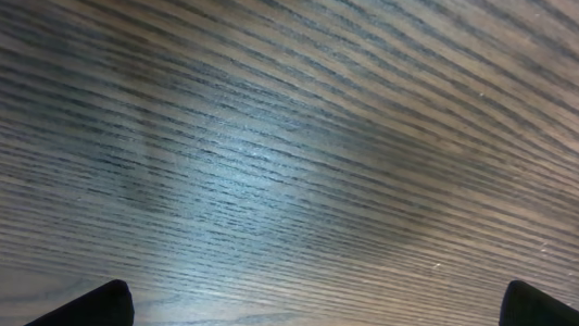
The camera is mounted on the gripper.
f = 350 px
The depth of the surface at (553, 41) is nine centimetres.
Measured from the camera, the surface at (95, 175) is ten centimetres away.
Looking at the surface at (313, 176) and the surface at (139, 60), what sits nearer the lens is the surface at (139, 60).
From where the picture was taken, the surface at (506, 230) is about thirteen centimetres away.
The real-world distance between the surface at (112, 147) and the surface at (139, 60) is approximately three centimetres.
